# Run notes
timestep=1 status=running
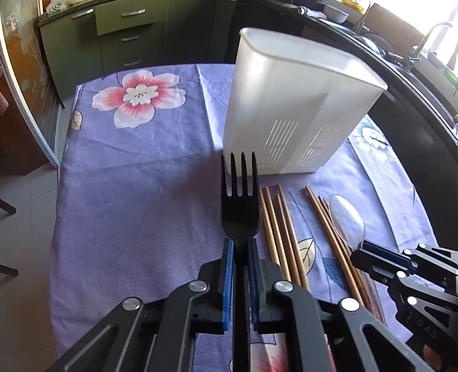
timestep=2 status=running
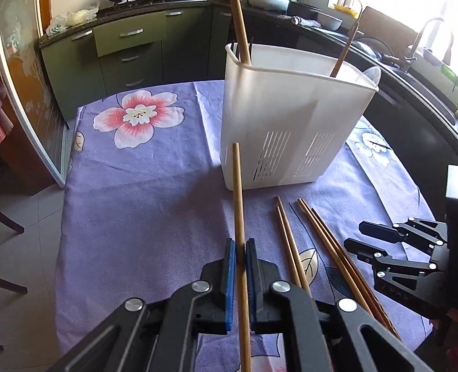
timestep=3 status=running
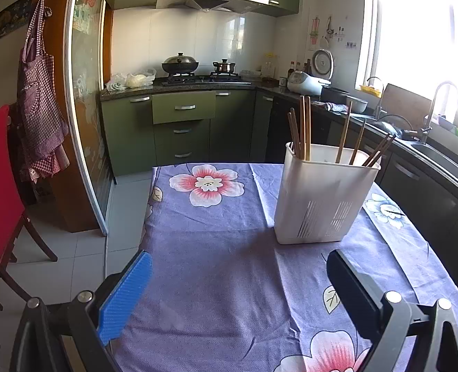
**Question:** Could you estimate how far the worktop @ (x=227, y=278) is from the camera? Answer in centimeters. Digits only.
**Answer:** 28.2

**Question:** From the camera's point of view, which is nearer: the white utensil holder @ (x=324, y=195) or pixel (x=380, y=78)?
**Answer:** white utensil holder @ (x=324, y=195)

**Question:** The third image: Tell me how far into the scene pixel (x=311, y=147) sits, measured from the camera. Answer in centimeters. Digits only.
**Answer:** 30.4

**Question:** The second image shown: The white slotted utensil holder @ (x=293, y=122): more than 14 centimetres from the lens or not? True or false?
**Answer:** True.

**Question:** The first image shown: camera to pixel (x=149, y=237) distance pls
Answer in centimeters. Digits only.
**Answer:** 20.4

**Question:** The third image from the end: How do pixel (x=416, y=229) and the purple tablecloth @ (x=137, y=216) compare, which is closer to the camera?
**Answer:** purple tablecloth @ (x=137, y=216)

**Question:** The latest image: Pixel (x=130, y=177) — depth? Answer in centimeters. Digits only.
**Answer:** 175.4

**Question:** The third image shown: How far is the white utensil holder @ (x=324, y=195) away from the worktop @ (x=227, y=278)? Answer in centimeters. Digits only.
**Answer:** 18.1

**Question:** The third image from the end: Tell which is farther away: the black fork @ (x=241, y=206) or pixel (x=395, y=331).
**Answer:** pixel (x=395, y=331)

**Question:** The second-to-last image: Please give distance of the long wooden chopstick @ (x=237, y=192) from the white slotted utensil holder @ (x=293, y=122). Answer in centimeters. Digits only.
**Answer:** 8.3

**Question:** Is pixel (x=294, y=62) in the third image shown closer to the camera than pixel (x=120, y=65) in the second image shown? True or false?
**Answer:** False.

